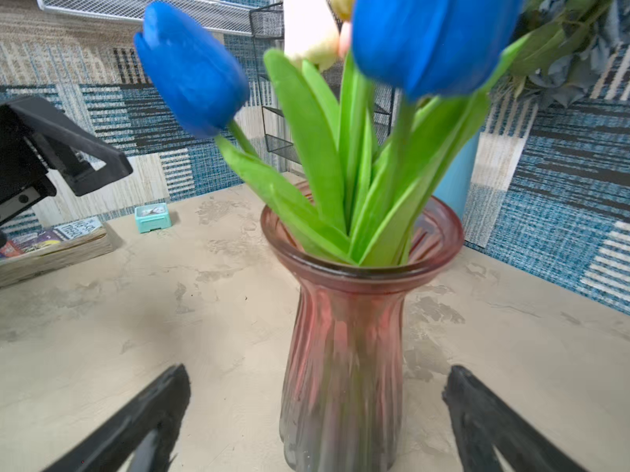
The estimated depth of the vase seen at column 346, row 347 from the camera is 5.5 in.
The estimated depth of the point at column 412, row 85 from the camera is 2.1 in.
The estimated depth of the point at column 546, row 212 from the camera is 17.3 in.
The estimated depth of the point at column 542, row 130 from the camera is 16.2 in.
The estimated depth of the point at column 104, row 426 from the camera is 2.6 in.
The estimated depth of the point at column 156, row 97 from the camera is 24.4 in.
